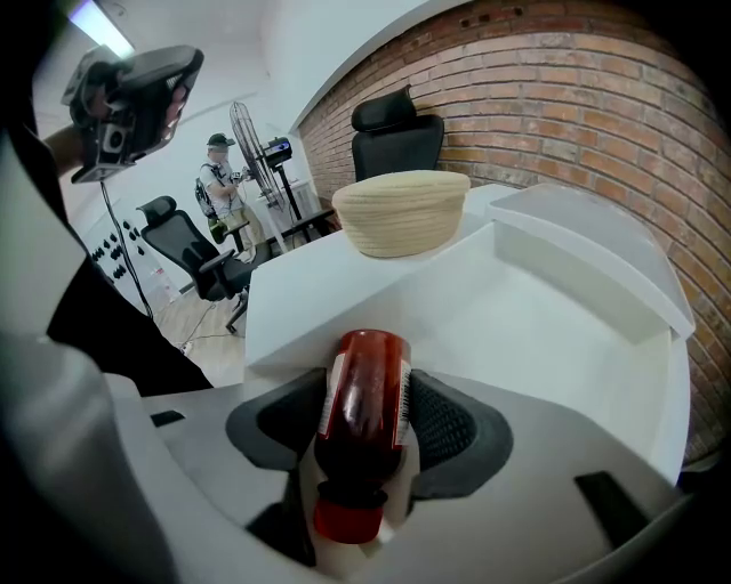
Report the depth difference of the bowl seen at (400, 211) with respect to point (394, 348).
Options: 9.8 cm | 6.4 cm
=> 9.8 cm
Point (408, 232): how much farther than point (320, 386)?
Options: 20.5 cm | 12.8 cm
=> 12.8 cm
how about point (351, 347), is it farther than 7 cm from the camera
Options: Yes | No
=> Yes
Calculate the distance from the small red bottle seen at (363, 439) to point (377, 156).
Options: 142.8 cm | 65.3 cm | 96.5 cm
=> 96.5 cm
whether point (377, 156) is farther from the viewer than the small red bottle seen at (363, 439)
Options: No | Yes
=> Yes
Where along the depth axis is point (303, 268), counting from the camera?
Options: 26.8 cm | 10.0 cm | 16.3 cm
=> 26.8 cm
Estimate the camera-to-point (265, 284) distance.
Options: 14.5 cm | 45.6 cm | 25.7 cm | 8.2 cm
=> 25.7 cm
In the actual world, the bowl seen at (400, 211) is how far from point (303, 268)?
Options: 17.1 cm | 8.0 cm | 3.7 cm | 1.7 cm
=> 17.1 cm
